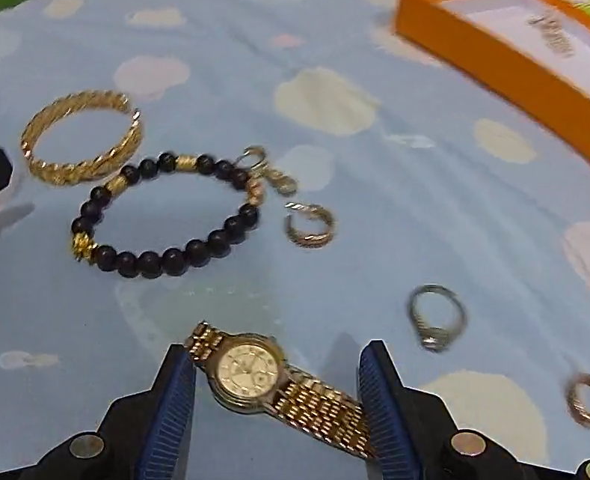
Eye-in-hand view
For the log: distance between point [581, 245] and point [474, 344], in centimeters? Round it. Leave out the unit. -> 8
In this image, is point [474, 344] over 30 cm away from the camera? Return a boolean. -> False
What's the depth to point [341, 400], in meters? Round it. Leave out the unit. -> 0.12
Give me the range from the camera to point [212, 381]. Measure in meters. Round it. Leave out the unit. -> 0.12
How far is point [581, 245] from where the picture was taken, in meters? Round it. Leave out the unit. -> 0.17
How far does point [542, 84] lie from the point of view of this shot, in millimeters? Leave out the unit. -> 214
